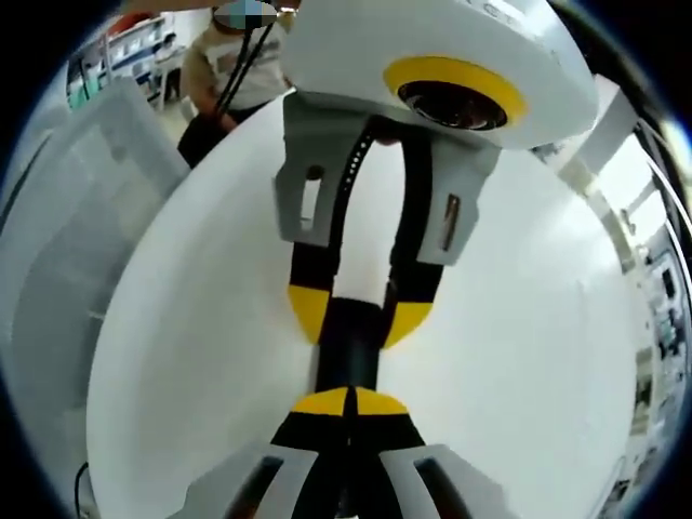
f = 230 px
Measured in 3D, the distance from the point at (x=441, y=338) to the point at (x=250, y=248) is 6.5 inches.
The estimated depth of the point at (x=276, y=141) from the camera is 9.1 inches.
The point at (x=284, y=222) and the point at (x=212, y=214) sit about 5.1 inches from each other.
The point at (x=250, y=248) has a depth from the camera of 6.6 inches.
